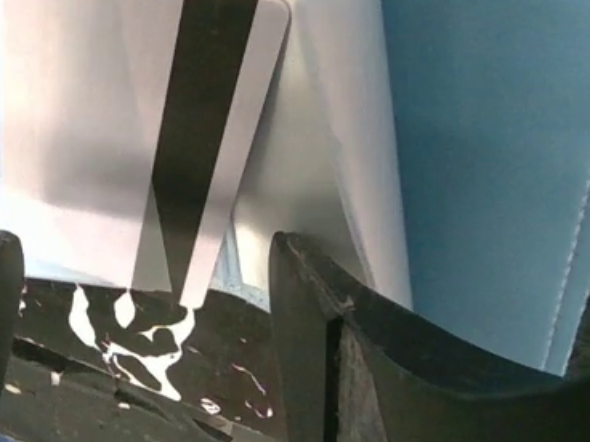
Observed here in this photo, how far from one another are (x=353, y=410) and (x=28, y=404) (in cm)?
21.0

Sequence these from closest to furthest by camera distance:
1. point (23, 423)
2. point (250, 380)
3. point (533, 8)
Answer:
point (533, 8)
point (250, 380)
point (23, 423)

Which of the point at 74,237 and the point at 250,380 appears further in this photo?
the point at 250,380

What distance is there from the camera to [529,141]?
0.13 metres

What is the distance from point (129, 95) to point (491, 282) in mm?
82

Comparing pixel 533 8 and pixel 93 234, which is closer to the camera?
pixel 533 8

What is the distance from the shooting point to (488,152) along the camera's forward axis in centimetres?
13.1

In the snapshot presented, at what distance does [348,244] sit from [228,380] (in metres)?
0.08

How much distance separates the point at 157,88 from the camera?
13.1cm

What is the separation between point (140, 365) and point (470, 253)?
0.12 m

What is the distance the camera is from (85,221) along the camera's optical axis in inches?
6.23

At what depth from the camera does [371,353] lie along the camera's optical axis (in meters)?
0.09

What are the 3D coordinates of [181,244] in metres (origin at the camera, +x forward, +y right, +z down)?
(0.158, -0.026, 0.005)

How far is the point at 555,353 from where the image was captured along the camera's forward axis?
0.15m

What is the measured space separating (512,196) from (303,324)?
0.153 ft

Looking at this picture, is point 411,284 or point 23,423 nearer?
point 411,284

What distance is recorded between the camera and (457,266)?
150mm

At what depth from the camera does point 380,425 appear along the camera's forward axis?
7.8cm

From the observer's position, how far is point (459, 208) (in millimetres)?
141

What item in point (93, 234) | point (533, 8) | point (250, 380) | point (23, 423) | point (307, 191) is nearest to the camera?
point (533, 8)

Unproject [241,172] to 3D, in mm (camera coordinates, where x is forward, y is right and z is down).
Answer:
(142, -11, -10)

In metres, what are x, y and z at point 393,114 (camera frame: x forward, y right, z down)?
(0.133, 0.018, -0.020)
